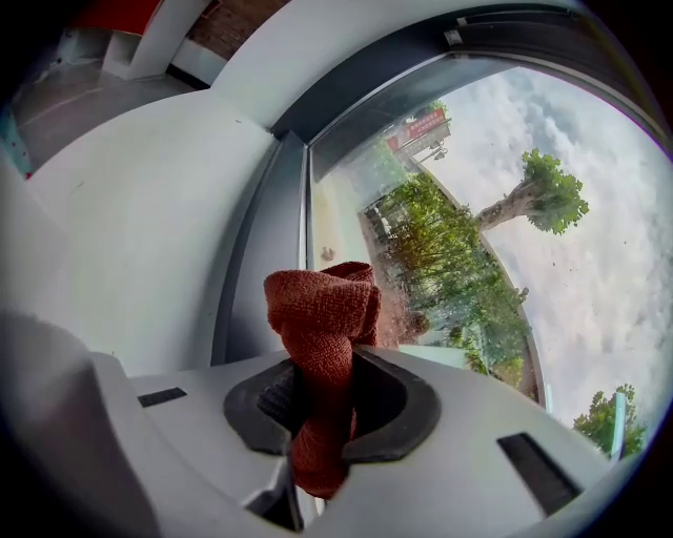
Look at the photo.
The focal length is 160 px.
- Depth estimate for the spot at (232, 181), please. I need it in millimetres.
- That's 234 mm.
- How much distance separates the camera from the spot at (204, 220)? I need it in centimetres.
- About 17.3 cm from the camera.
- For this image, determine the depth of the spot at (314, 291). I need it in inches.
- About 3.3 in from the camera.
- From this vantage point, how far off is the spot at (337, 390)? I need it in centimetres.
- The spot at (337, 390) sits about 7.4 cm away.
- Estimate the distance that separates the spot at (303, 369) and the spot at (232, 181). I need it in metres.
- 0.305 m or so.
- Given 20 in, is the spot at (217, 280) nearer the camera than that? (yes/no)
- yes
